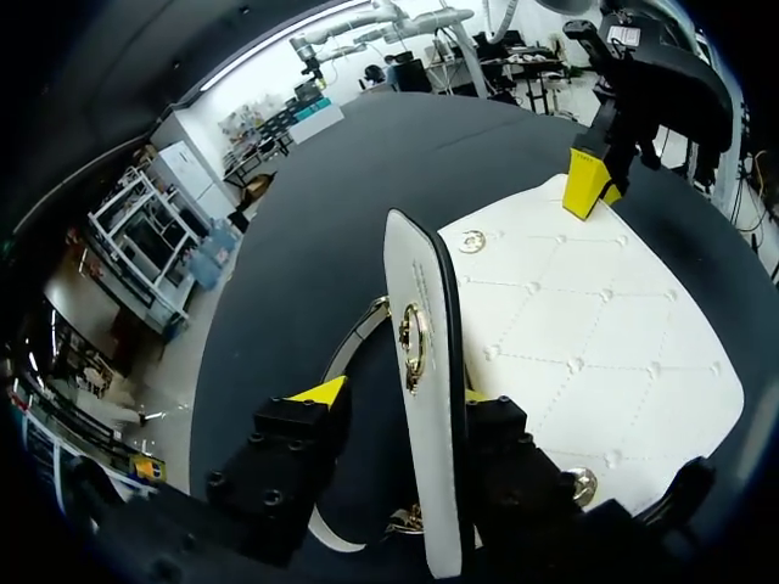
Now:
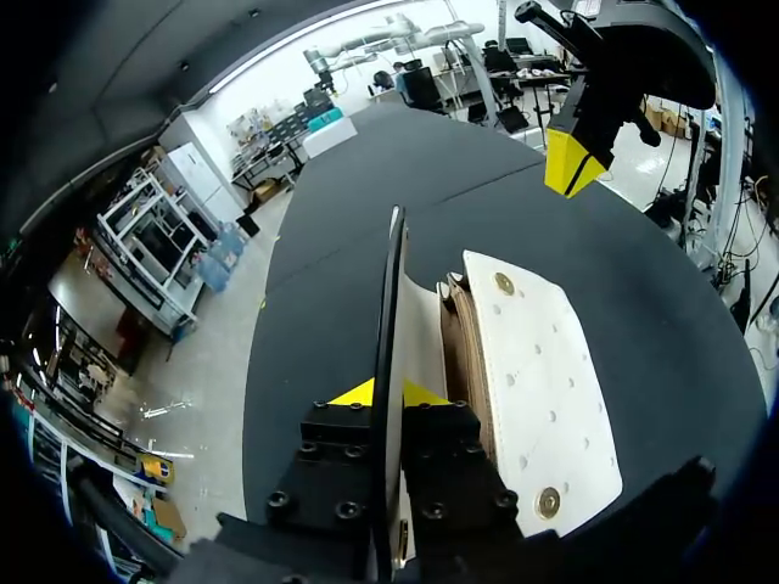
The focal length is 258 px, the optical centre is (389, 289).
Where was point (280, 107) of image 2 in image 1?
[271, 103]
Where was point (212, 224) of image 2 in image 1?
[203, 221]
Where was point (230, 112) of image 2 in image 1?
[221, 110]
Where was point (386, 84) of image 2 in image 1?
[377, 78]
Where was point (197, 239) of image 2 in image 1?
[189, 236]
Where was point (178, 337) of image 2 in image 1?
[170, 336]
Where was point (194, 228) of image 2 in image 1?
[185, 225]
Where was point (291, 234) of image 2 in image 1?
[268, 209]
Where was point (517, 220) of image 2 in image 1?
[509, 165]
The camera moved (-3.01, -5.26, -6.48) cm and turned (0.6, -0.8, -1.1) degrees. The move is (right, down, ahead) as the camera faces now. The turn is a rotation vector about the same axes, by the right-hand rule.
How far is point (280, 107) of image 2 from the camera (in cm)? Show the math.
Same point in image 1: (271, 103)
Lens distortion: too large to triangulate
Depth by eye ~ 392.9 cm
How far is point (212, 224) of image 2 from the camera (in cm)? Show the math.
Same point in image 1: (203, 221)
Lens distortion: too large to triangulate
Depth by eye ~ 329.9 cm
